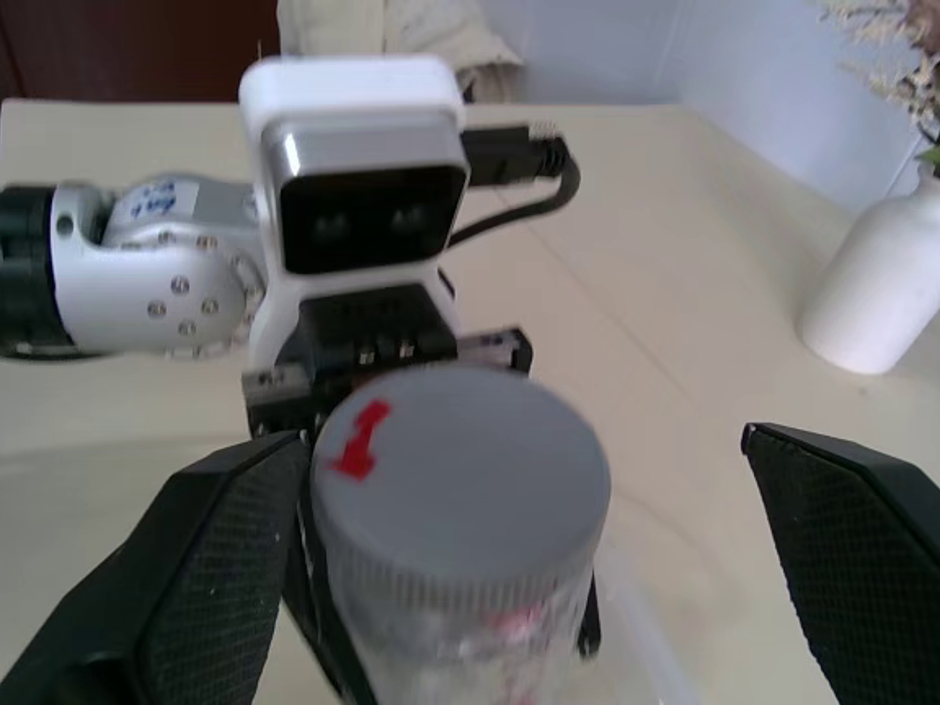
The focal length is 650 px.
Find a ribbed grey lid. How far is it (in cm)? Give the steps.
Location: (462, 501)
Edge pixels: (314, 488), (609, 488)
Size in pixels = 609 - 314 = 295 px
Actual size ≈ 4.7 cm
Depth = focal length × actual size / size in pixels = 650 × 4.7 / 295 = 10.4 cm
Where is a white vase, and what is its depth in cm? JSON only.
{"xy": [908, 252], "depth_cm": 43.8}
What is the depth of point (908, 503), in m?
0.070
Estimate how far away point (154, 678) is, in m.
0.057
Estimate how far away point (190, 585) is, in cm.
6.3
